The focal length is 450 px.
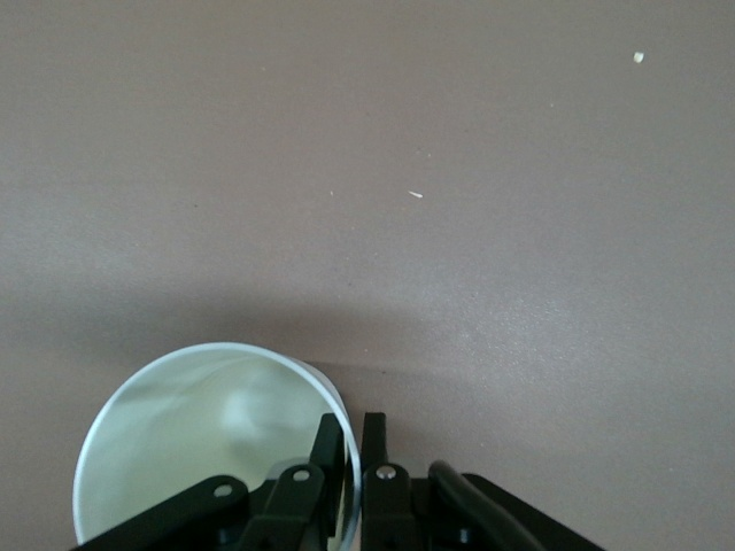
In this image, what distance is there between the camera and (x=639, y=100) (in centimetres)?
21.0

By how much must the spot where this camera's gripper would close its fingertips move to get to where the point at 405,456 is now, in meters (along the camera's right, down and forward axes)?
(0.026, 0.018, 0.028)

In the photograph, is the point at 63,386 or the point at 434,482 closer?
the point at 434,482

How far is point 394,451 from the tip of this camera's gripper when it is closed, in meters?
0.04

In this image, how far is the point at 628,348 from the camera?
19.7cm

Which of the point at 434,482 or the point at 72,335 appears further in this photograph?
the point at 72,335

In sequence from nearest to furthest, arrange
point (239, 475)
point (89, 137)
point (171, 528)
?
point (171, 528) → point (239, 475) → point (89, 137)

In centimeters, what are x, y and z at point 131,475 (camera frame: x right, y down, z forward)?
(-8.0, 6.6, 14.7)

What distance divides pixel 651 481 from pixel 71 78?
1.066 ft

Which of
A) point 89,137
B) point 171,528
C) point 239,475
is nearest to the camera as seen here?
point 171,528

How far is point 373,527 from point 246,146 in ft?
0.57

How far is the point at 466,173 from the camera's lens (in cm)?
20.6

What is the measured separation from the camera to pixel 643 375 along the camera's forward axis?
0.640ft

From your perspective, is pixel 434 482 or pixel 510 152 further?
pixel 510 152

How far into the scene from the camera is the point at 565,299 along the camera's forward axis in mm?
199

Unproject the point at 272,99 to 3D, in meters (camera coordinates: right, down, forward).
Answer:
(-0.047, -0.085, 0.211)

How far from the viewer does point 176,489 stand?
16.3cm

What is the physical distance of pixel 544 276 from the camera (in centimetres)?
20.0

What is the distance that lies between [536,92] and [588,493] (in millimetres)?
183

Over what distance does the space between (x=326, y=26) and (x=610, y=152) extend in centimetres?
14.8

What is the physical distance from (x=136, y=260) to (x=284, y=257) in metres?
0.07

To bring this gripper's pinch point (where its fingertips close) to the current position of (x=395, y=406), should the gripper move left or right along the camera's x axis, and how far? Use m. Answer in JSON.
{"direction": "right", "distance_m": 0.022}

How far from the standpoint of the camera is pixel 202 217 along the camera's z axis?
20.5cm

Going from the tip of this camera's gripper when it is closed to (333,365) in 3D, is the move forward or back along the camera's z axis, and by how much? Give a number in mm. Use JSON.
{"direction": "forward", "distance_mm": 33}

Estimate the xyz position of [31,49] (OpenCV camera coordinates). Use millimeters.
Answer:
(-165, -111, 215)

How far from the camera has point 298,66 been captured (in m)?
0.21

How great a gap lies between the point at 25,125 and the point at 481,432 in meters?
0.26
